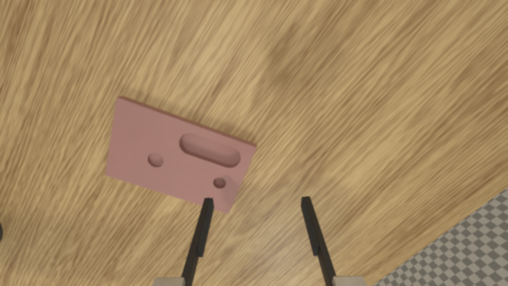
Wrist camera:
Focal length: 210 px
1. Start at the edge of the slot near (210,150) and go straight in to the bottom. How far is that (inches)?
0.3 inches
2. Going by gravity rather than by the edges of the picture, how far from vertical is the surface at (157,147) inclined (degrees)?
90 degrees
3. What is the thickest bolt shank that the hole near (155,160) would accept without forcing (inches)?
0.6 inches
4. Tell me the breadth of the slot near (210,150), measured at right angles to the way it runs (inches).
0.8 inches
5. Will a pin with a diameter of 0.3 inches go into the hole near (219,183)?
Yes
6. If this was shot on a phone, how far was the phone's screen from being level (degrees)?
20 degrees
